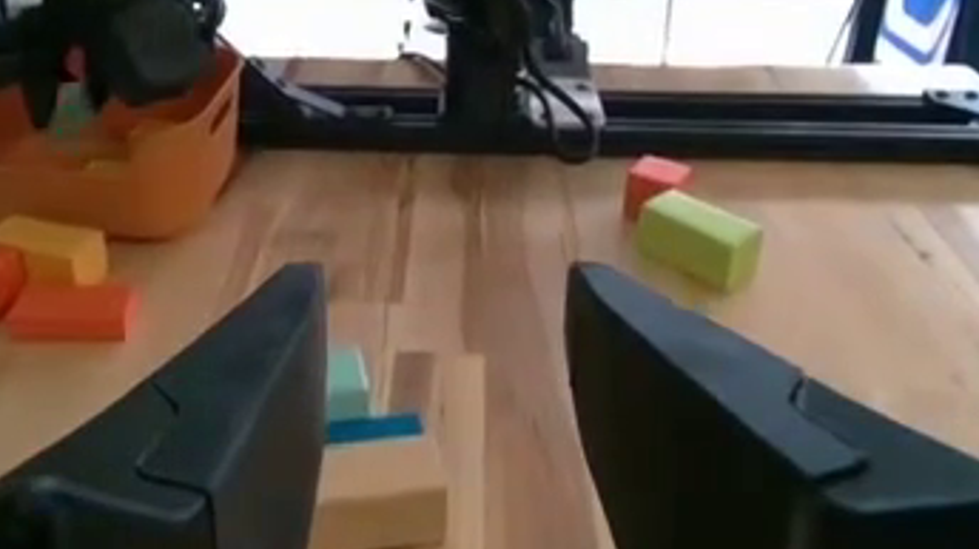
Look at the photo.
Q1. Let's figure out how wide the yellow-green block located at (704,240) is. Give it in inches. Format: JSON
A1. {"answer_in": 1.6}

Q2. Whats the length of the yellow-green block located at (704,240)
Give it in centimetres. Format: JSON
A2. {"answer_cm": 6.6}

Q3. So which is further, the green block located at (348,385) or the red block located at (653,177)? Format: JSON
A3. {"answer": "red block"}

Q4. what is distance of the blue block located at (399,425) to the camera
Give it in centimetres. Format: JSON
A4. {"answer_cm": 38.6}

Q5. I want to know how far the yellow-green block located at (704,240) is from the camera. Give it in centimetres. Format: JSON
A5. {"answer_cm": 50.3}

